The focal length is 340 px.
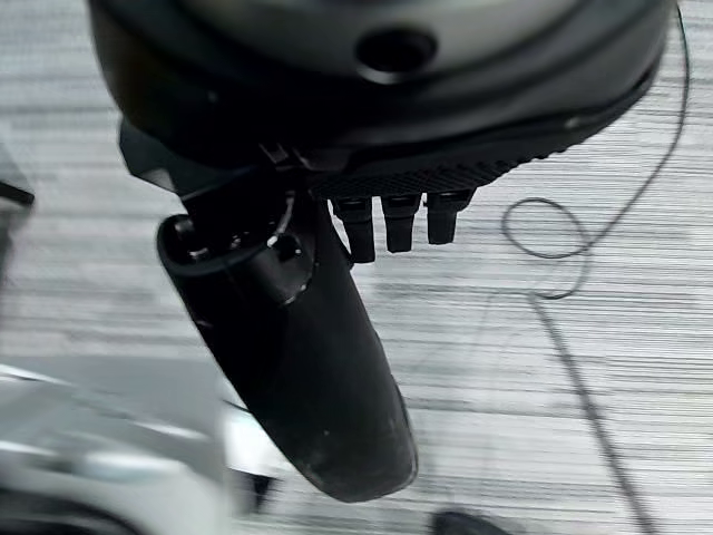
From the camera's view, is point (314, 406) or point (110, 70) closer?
point (110, 70)

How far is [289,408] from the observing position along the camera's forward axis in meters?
0.082

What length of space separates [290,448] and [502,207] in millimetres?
609

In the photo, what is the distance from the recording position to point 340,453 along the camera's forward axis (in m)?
0.098

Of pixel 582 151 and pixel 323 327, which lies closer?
pixel 323 327

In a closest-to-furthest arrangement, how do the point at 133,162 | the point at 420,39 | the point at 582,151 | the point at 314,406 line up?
the point at 420,39, the point at 133,162, the point at 314,406, the point at 582,151

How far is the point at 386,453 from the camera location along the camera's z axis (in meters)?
0.102

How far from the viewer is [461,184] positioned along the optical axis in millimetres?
72

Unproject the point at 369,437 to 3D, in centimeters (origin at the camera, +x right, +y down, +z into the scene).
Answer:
(0.4, 4.5, 9.6)

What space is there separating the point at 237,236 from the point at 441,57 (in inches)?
1.67

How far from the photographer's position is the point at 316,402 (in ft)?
0.270

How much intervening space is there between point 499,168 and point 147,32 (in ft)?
0.184

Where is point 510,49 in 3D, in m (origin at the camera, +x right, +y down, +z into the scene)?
(0.019, -0.027, 0.040)

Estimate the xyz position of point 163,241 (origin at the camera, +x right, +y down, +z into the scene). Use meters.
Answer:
(-0.036, -0.007, 0.063)

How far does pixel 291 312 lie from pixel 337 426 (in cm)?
4.1

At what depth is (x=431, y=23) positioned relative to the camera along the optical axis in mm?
39

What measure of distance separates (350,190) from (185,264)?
0.034 meters

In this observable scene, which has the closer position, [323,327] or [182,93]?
[182,93]

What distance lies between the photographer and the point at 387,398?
95mm

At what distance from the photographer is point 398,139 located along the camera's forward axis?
0.165 feet

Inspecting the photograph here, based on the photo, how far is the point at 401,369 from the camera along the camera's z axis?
22.41 inches

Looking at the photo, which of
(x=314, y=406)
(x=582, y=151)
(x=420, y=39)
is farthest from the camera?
(x=582, y=151)

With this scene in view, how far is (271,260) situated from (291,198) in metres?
0.012
